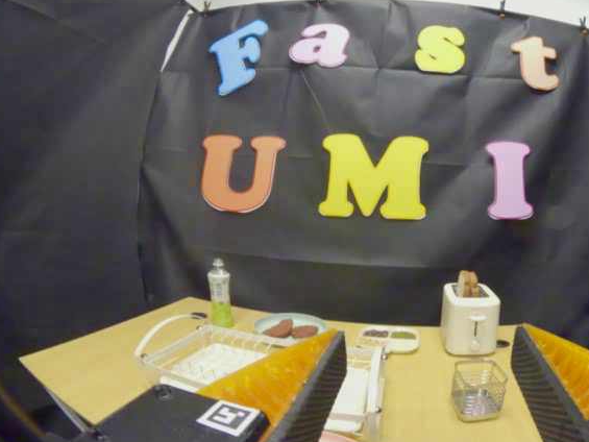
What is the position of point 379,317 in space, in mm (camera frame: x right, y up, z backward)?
(258, -363, -1035)

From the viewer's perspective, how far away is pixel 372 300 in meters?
1.044

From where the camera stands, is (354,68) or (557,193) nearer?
(557,193)

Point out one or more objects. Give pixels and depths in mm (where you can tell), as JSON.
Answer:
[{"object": "small wire basket", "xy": [477, 389]}, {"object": "green bottle", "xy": [220, 293], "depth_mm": 902}, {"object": "white wire dish rack", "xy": [213, 353]}, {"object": "small white tray", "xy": [389, 339], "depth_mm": 801}, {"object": "white toaster", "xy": [470, 318], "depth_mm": 653}]

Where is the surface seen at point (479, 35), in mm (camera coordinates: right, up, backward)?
(635, 837, -965)

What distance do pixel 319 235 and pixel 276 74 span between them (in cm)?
69.6

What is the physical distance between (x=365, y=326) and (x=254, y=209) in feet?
1.864

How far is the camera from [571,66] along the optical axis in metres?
0.821

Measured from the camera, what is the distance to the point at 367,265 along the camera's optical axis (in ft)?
3.460

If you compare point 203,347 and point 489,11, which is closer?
point 203,347

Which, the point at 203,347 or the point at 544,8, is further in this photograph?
the point at 544,8

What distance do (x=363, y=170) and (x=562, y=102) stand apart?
792 millimetres

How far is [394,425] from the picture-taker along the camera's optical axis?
417 mm

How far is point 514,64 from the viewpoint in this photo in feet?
3.018

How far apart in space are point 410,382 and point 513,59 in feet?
4.175

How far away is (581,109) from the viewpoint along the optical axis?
2.720 ft

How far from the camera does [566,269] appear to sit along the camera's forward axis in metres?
0.859

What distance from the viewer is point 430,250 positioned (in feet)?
3.291
